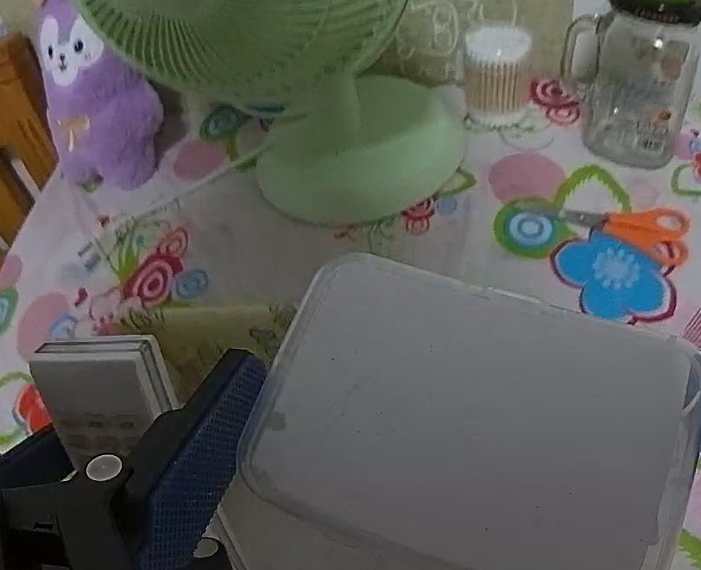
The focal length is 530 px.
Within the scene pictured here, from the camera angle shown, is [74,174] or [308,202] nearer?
[308,202]

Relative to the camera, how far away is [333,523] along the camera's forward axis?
94 mm

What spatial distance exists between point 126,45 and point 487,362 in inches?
11.29

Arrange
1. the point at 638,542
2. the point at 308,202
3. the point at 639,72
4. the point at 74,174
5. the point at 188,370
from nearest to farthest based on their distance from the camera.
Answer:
1. the point at 638,542
2. the point at 188,370
3. the point at 639,72
4. the point at 308,202
5. the point at 74,174

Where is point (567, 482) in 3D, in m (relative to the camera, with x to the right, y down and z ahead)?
(0.037, 0.037, 0.085)

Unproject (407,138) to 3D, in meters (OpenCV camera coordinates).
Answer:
(0.043, -0.113, 0.400)

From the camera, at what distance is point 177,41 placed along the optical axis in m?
0.246

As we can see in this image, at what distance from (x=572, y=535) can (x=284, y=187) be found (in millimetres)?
362

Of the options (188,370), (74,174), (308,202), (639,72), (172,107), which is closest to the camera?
(188,370)

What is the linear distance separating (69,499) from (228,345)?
174 millimetres

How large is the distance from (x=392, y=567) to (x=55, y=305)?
331 mm

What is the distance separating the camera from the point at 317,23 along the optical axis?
0.752 ft

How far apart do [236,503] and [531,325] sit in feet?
0.734

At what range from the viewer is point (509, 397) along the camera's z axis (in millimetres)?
95

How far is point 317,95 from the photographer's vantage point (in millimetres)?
376

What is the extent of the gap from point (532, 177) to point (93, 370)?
1.099 feet

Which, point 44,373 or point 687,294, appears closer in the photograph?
point 44,373

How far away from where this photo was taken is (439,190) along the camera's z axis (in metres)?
0.391

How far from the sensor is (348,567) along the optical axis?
242 mm

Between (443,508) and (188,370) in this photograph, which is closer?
(443,508)

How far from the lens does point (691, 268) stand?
30.1 centimetres

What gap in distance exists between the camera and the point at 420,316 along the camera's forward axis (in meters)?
0.107

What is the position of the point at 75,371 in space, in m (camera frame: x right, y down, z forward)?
(-0.087, 0.029, 0.150)
